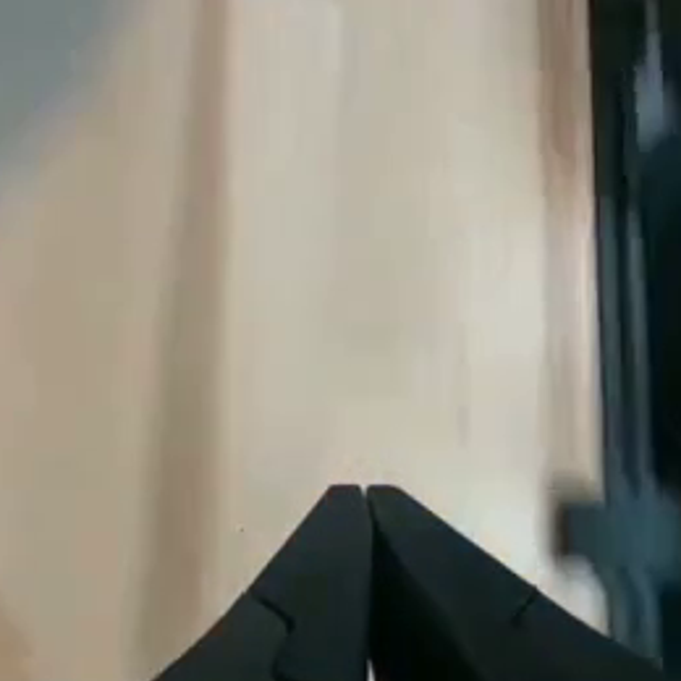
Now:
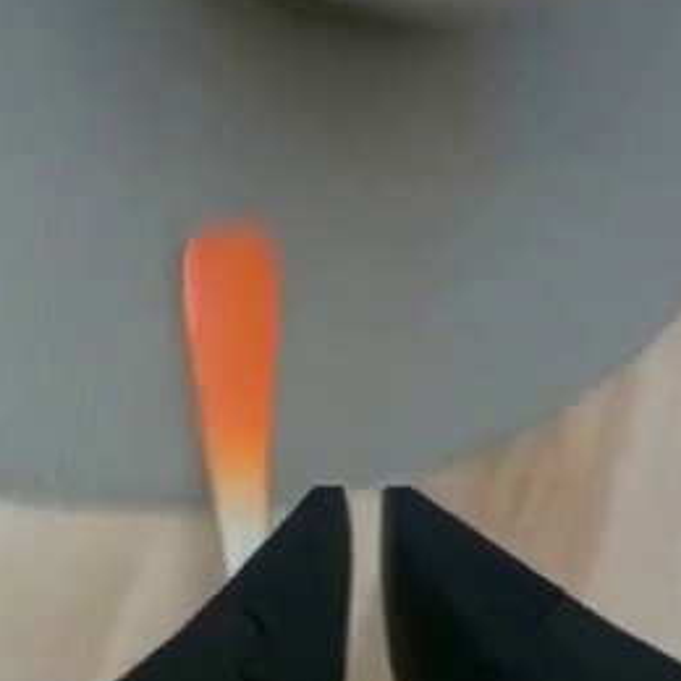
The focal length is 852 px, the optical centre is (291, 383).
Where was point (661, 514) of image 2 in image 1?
[42, 286]
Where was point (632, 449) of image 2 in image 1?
[3, 227]
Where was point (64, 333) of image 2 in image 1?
out of view
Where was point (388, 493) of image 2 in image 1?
on the gripper
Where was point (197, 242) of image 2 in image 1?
out of view
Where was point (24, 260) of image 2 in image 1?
out of view
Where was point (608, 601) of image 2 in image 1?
out of view
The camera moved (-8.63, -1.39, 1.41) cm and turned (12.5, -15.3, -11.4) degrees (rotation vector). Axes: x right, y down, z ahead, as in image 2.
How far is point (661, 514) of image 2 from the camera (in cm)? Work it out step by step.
In image 1: (42, 286)
Lens distortion: small
Corrected for the turn = (42, 286) rotated by (-12.5, 15.3, 11.4) degrees = (281, 449)
Parallax in x = 281 - 661 = -380 px
Pixels from centre = 281 - 291 = -10 px
Depth = (focal length * move right - pixels from centre * move ahead) / parallax = (852 * (-8.63) - (-10) * 1.41) / (-380) = (-7352.76 - (-14.1)) / (-380) = -7338.66 / (-380) = 19.3 cm
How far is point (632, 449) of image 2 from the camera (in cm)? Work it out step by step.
In image 1: (3, 227)
Lens distortion: small
Corrected for the turn = (3, 227) rotated by (-12.5, 15.3, 11.4) degrees = (259, 389)
Parallax in x = 259 - 632 = -373 px
Pixels from centre = 259 - 291 = -32 px
Depth = (focal length * move right - pixels from centre * move ahead) / parallax = (852 * (-8.63) - (-32) * 1.41) / (-373) = (-7352.76 - (-45.12)) / (-373) = -7307.64 / (-373) = 19.6 cm
